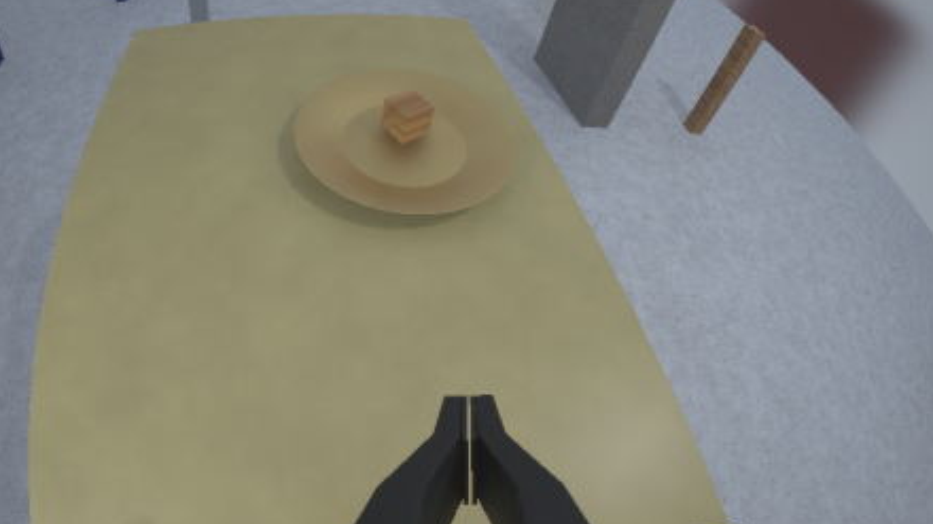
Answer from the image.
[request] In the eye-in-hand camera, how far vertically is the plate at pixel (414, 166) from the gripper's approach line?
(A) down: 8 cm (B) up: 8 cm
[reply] B
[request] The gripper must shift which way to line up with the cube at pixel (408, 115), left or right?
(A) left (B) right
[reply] A
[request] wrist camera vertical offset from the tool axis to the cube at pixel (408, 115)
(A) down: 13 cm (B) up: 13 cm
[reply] B
